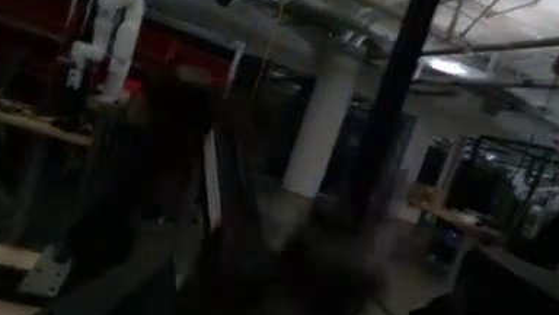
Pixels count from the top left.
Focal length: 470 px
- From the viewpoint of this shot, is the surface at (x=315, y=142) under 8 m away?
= yes
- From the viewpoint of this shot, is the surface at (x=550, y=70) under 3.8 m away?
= no
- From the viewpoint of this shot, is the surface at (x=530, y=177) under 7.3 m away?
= yes
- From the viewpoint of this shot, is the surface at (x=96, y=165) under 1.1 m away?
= no
